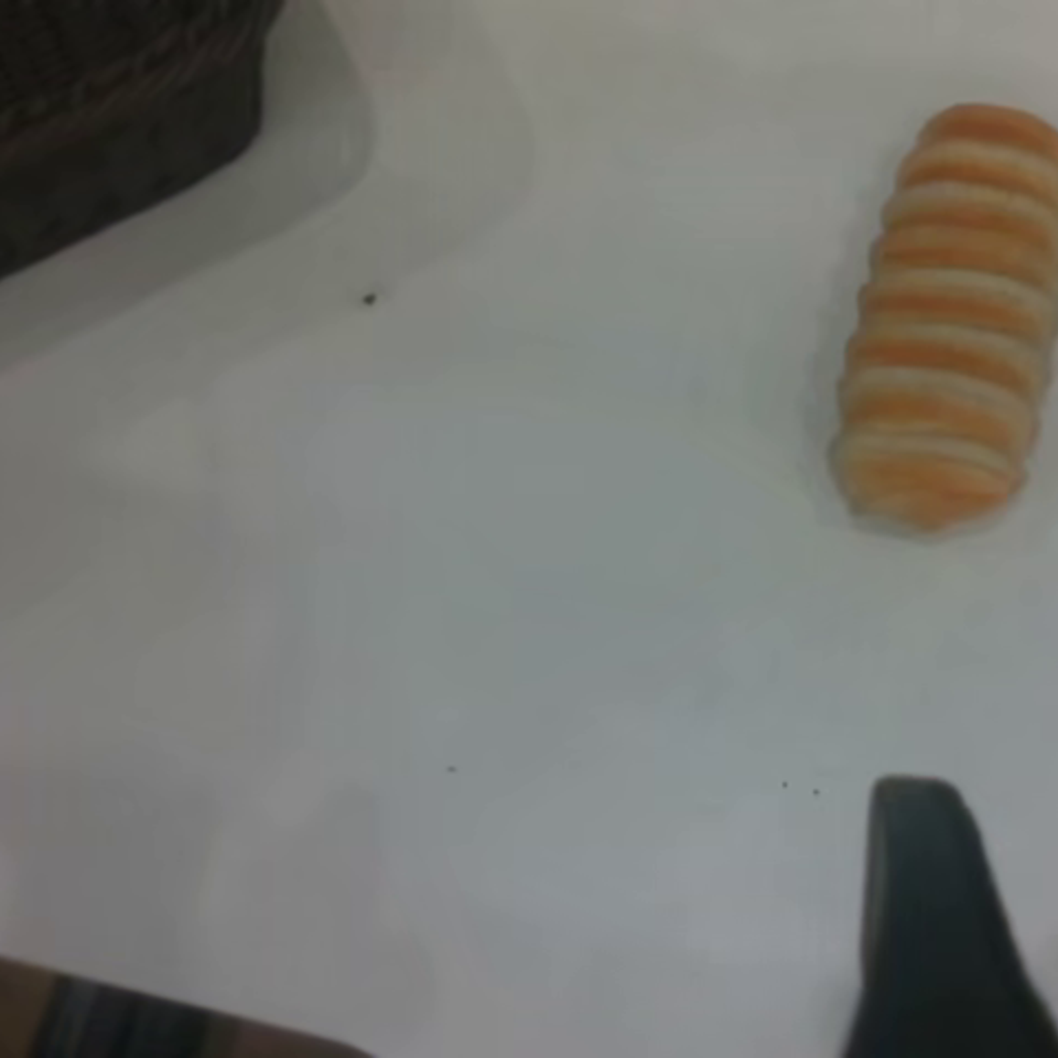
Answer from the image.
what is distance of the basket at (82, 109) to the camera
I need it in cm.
43 centimetres
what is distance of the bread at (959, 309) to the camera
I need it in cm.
41 centimetres
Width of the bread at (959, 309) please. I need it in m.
0.06 metres
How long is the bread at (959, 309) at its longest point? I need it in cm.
14 centimetres
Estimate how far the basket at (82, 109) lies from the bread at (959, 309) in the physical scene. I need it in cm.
28 centimetres
